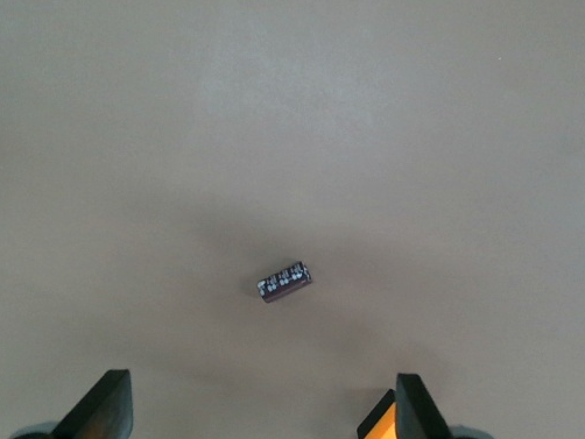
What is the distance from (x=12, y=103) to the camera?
544mm

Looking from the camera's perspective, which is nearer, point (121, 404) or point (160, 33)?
point (121, 404)

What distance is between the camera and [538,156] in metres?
0.537

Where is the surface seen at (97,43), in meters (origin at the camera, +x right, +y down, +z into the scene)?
(-0.230, -0.207, 0.530)

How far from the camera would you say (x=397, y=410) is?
0.144 metres

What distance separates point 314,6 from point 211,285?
1.174ft

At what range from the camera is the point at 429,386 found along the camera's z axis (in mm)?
586

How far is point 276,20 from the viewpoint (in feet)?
1.710

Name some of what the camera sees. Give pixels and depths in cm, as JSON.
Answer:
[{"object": "dark ribbed block", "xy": [284, 282], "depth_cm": 54.4}]

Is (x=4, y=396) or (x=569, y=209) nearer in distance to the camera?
(x=569, y=209)

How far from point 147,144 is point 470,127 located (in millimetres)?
388

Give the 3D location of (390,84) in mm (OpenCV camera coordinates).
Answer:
(116, -159, 529)

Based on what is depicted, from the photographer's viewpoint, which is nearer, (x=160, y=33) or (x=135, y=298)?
(x=160, y=33)

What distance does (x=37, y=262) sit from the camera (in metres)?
0.574

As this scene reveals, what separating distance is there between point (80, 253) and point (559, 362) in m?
0.632

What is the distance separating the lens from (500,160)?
539 millimetres

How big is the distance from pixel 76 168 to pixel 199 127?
162 millimetres

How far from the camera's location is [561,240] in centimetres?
55.2
